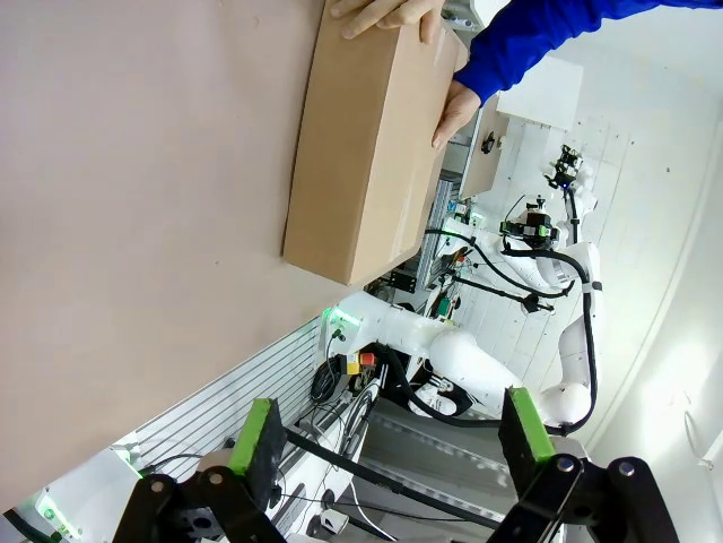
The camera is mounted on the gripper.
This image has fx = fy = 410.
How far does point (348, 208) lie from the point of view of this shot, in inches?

Roughly 18 inches from the viewpoint.

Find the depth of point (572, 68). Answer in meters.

1.77 meters, roughly.

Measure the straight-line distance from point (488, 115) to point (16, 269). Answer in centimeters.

About 209 centimeters.

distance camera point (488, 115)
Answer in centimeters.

191 centimeters, roughly.

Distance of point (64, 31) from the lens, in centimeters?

About 18 centimeters from the camera.

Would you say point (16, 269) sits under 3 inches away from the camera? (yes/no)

no

